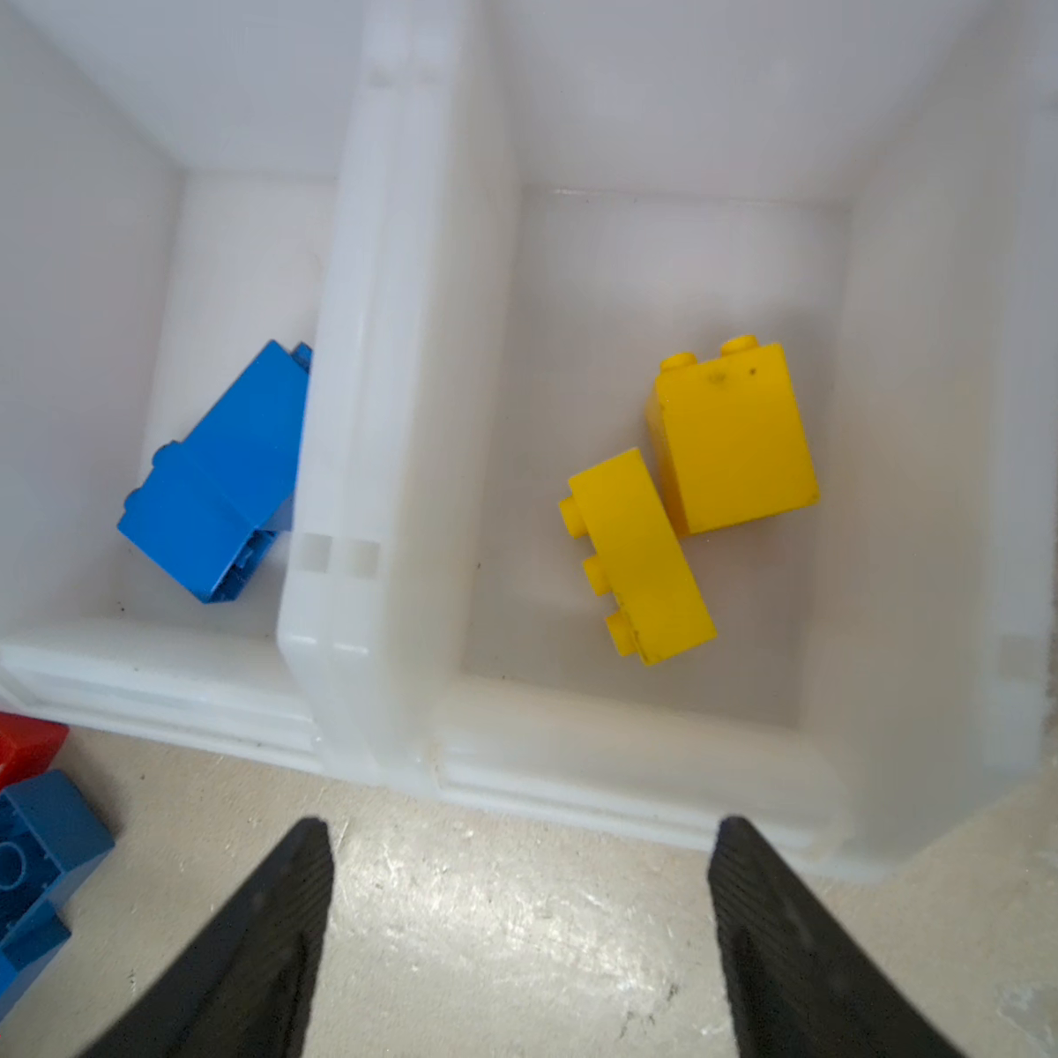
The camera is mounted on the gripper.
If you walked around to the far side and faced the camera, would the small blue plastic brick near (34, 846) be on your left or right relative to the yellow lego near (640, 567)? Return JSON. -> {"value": "right"}
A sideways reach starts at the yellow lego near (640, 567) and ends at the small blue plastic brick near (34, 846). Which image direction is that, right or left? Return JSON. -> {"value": "left"}
